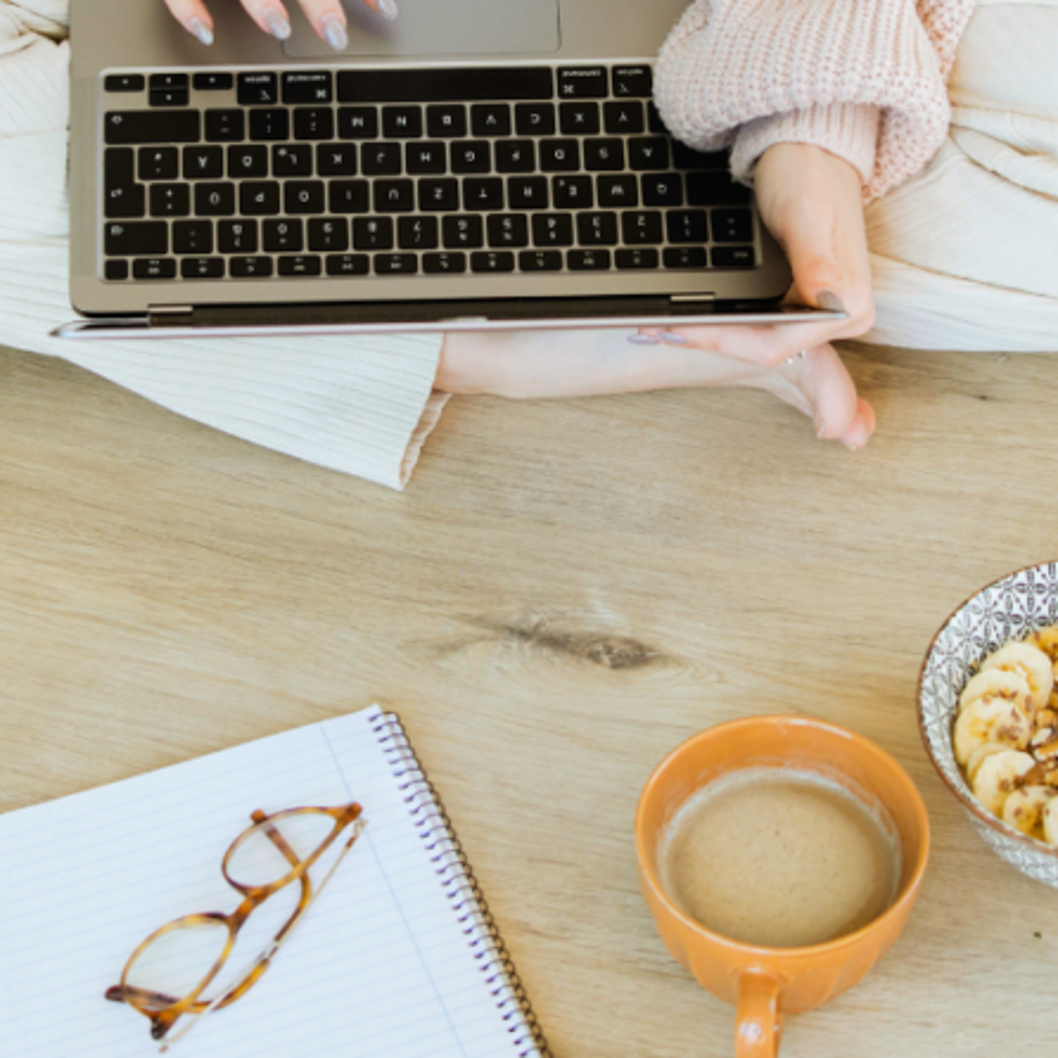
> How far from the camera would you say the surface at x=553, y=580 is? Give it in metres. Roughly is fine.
About 1.02 metres from the camera.
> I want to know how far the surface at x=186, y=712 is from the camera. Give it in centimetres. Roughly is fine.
It's about 100 centimetres away.
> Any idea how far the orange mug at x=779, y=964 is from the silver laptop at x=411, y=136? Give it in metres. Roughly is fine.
Somewhere around 0.37 metres.
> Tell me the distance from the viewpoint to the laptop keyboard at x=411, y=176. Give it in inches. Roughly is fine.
37 inches or so.
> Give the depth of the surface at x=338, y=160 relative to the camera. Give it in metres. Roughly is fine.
About 0.94 metres from the camera.
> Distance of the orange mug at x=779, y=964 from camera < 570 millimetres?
no
